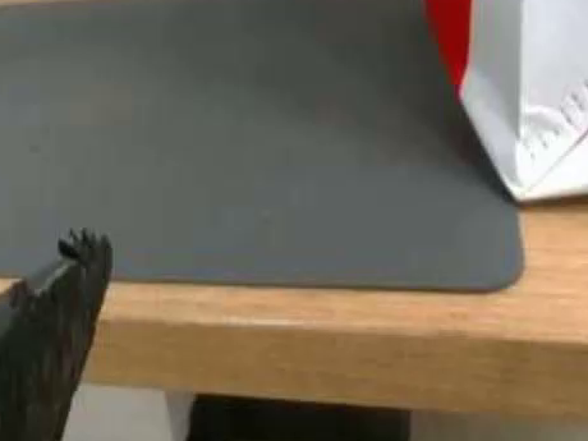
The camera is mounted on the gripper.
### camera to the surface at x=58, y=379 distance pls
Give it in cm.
10.5 centimeters.

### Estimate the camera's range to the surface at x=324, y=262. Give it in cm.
21.9 centimeters.

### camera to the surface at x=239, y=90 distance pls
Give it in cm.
36.5 centimeters.

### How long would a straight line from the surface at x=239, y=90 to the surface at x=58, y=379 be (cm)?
27.0 centimeters.

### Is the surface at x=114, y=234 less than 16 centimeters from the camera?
No.

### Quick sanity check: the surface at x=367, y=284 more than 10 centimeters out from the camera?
Yes.

